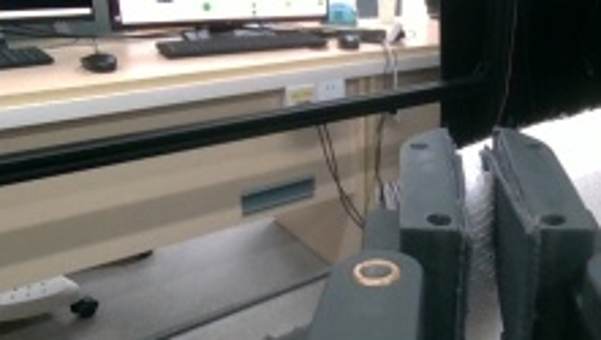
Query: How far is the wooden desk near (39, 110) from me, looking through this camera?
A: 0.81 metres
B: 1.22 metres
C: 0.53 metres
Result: B
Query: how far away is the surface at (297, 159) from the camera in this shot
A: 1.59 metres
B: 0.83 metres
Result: A
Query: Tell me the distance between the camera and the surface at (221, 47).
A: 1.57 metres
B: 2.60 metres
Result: A
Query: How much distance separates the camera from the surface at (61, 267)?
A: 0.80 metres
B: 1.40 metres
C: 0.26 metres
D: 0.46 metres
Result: B
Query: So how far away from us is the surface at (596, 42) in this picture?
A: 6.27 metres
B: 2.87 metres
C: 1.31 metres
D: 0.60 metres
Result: C
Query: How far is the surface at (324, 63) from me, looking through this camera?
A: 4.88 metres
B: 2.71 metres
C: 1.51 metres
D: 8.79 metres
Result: C
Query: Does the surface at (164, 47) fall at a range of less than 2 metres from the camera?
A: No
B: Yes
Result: B
